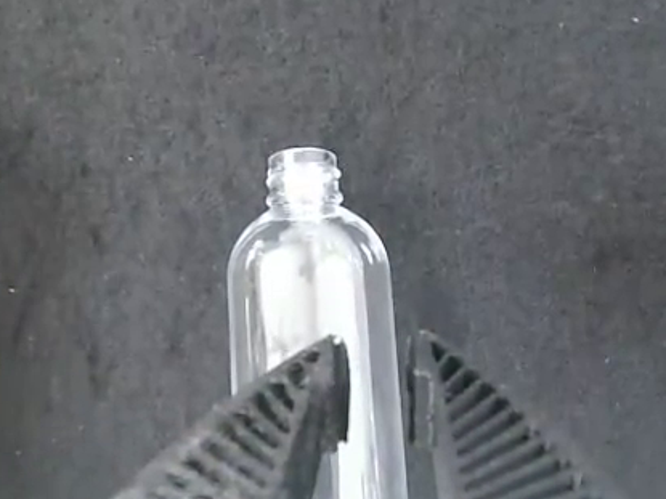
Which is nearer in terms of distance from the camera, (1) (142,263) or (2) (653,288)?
(2) (653,288)

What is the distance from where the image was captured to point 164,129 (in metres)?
0.23

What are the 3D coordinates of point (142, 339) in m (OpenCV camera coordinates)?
(-0.056, 0.027, 0.221)

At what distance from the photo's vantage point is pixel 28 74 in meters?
0.24

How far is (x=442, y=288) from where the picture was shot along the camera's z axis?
205 mm

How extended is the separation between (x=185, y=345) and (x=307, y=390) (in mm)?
105

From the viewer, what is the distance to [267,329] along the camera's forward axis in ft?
0.55

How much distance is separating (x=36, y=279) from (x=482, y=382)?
162 millimetres

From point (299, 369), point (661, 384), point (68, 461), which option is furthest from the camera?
point (68, 461)

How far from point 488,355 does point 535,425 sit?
0.307ft

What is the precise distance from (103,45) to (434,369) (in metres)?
0.17

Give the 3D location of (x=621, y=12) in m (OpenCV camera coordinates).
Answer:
(0.084, -0.069, 0.209)

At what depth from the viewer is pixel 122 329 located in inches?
8.76

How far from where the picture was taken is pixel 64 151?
9.35 inches

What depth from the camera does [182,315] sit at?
0.720 ft

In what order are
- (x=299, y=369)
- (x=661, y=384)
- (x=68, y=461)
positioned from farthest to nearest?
(x=68, y=461), (x=661, y=384), (x=299, y=369)

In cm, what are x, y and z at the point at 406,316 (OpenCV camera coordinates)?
(2.1, 1.9, 20.6)

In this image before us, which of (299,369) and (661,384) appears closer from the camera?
(299,369)

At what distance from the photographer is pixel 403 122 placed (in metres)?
0.22

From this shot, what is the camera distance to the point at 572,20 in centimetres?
21.1

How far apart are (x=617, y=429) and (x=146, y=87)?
17.3 centimetres

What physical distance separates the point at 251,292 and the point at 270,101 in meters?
0.08
